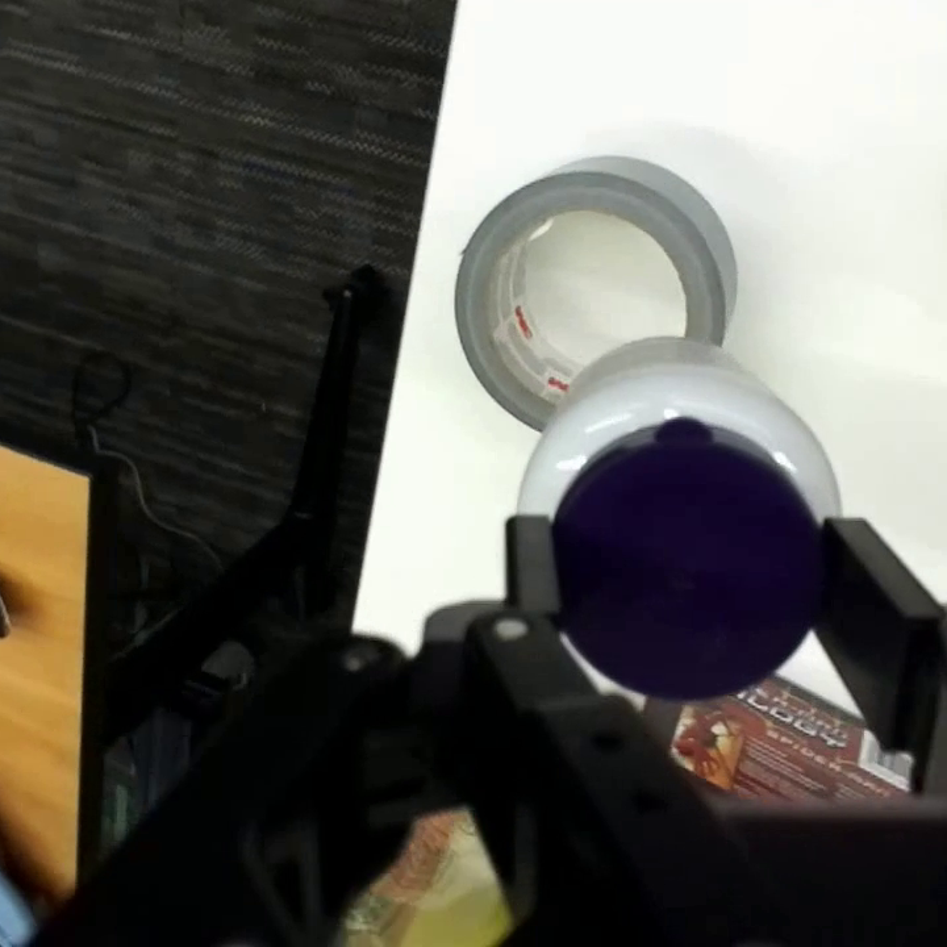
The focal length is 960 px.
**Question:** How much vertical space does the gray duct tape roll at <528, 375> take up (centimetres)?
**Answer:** 5.5 centimeters

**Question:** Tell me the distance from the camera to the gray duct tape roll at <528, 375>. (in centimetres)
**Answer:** 38.9 centimeters

